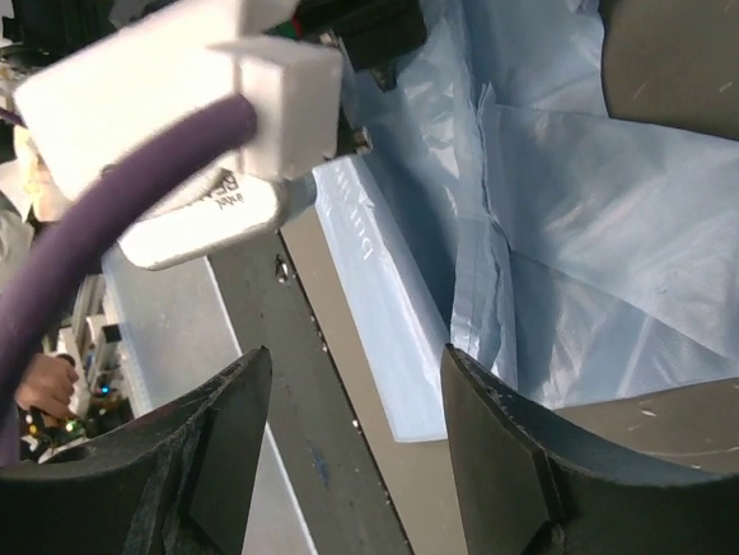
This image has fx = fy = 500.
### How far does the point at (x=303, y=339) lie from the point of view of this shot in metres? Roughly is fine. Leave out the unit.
0.35

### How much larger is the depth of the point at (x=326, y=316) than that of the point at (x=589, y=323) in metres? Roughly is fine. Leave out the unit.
0.14

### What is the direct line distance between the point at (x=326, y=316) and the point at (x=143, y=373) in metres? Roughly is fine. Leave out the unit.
0.48

